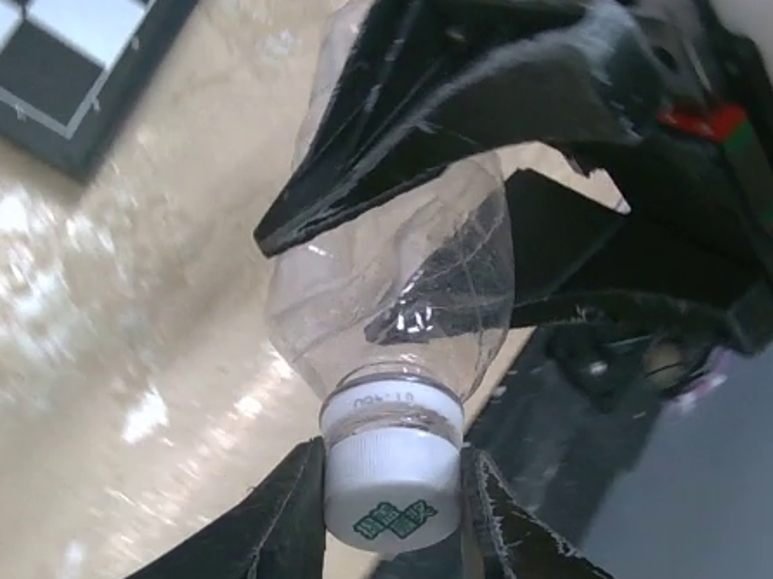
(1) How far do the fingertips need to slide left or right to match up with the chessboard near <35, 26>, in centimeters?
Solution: Left 15.2 cm.
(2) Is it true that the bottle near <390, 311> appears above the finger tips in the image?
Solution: Yes.
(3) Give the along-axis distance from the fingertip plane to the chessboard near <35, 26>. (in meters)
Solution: 0.199 m.
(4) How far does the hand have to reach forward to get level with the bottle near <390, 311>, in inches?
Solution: 1.1 in.
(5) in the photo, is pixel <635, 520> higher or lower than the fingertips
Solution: Lower.
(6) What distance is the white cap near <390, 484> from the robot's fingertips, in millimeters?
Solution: 21 mm.
